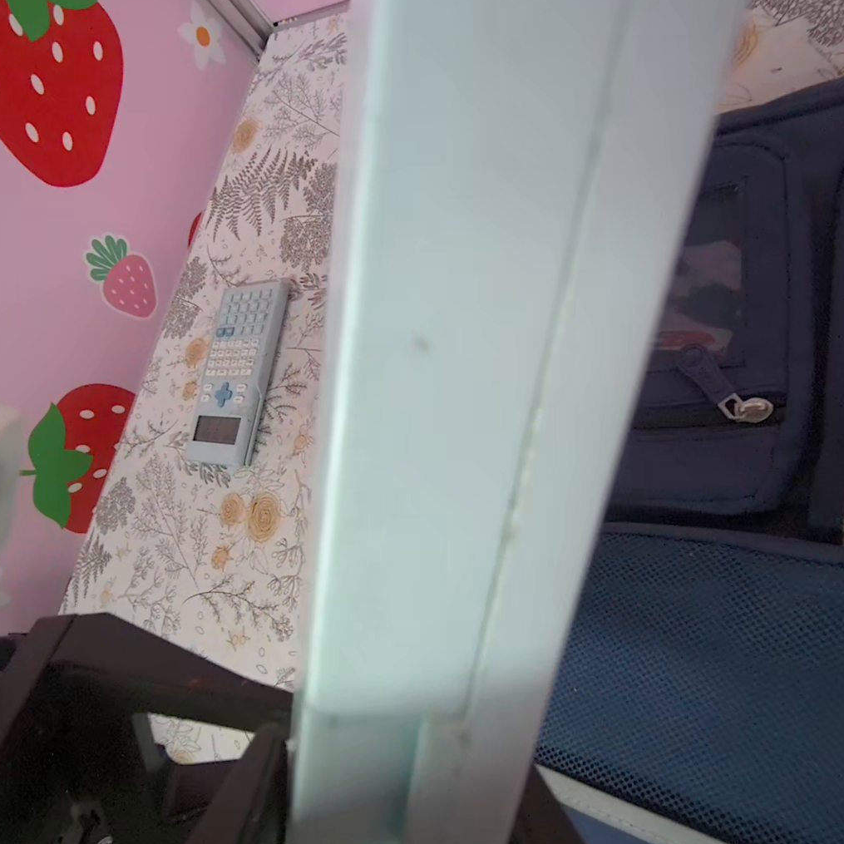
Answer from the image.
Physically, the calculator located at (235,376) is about 16.1 cm in length.
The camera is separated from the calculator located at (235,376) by 50.6 cm.
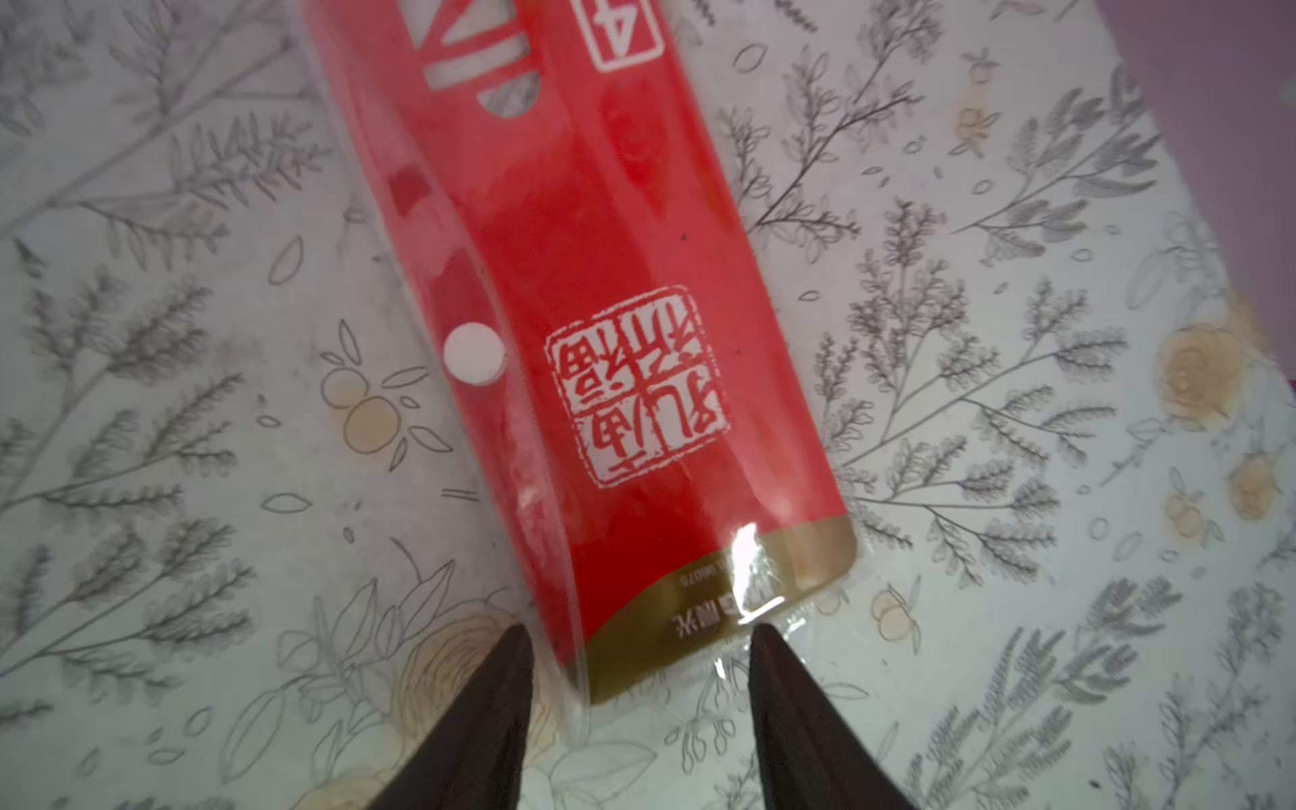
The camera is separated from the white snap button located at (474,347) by 9.8 cm.
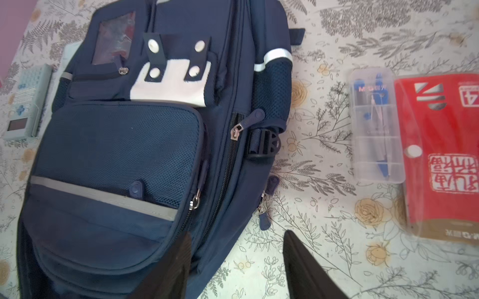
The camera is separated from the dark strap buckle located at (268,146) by 17.5 cm.
